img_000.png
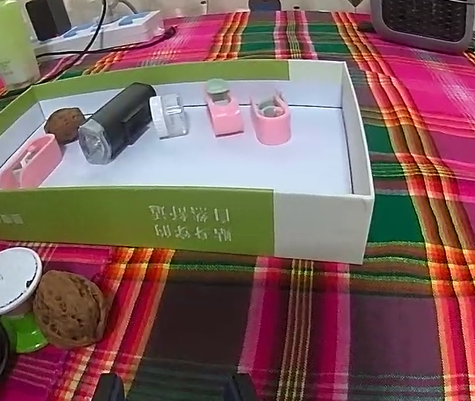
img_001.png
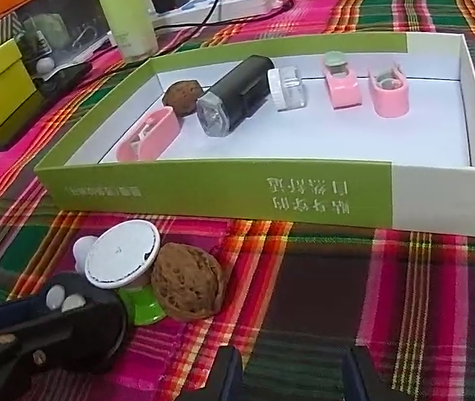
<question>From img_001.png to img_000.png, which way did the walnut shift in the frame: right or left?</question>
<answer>Left</answer>
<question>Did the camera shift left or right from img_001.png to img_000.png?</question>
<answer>Right</answer>
